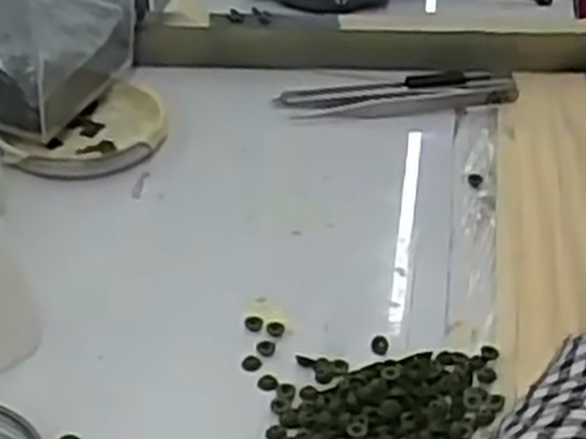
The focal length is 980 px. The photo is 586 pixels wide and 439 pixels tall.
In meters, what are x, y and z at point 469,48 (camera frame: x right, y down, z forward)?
(0.098, -0.095, 0.550)

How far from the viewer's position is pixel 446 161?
19.10 inches

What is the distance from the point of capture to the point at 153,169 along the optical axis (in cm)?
47.1

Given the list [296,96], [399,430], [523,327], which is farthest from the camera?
[296,96]

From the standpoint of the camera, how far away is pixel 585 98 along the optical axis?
549 millimetres

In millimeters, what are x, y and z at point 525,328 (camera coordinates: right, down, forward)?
(91, 43, 375)

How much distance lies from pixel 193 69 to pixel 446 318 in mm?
227

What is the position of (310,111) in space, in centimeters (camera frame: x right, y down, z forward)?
(1.0, -5.5, 51.4)

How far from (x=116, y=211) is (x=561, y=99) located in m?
0.25

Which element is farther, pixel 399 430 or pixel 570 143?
pixel 570 143

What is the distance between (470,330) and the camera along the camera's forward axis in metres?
0.38

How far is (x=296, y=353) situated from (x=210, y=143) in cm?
14.9

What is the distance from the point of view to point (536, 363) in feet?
1.19

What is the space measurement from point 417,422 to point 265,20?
0.891 ft

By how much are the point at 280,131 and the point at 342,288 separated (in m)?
0.12

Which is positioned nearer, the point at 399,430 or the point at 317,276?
the point at 399,430

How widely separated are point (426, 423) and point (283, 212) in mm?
139

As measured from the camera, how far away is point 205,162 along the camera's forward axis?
0.47m

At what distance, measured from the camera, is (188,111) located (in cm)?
50.3

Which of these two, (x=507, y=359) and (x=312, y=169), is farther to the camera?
(x=312, y=169)

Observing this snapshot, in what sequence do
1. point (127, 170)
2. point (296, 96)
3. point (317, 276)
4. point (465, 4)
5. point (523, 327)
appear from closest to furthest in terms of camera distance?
point (523, 327) < point (317, 276) < point (127, 170) < point (296, 96) < point (465, 4)

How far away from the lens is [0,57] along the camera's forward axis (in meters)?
0.47

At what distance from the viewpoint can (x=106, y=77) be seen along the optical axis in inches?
20.25
